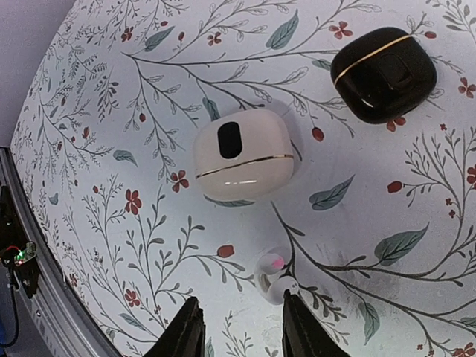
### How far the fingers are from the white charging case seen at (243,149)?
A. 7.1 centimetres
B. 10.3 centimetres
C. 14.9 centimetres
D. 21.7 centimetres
A.

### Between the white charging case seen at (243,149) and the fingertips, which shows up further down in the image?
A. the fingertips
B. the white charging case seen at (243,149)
A.

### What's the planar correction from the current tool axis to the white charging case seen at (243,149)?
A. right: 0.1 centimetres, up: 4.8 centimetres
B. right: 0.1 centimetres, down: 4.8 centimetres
A.

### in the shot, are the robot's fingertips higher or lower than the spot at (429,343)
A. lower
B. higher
B.

